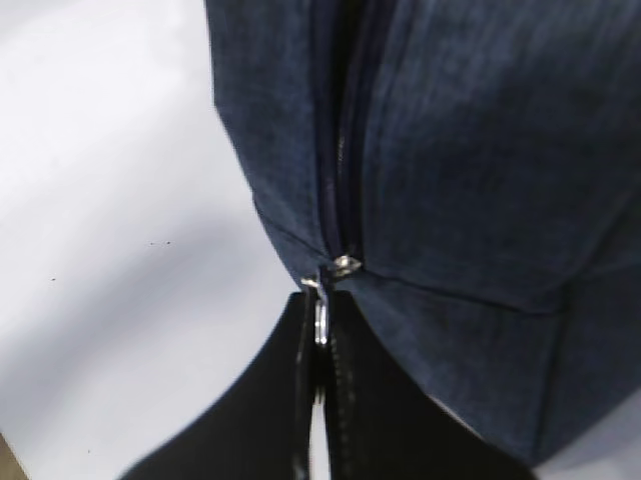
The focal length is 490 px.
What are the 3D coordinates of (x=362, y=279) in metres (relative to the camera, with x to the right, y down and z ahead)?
(0.011, 0.015, 0.132)

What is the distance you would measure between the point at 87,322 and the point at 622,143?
0.817 ft

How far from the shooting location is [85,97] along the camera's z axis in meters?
0.384

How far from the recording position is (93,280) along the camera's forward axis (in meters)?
0.266

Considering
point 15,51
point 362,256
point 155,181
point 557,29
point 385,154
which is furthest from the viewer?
point 15,51

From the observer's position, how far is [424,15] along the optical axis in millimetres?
75

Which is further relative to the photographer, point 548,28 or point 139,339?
point 139,339

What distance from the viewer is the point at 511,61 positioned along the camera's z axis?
2.78 inches

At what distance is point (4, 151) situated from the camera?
0.362 m

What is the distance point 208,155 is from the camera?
1.018 feet

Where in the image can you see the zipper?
[340, 200]

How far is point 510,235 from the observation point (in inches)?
3.72

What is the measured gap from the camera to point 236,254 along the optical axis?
257mm

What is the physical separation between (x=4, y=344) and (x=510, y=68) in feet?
0.907

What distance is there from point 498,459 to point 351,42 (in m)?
0.069

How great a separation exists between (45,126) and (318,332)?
35.1cm

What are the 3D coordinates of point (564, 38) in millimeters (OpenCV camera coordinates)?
(32, -24, 66)

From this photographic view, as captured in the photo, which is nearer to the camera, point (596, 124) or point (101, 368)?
point (596, 124)
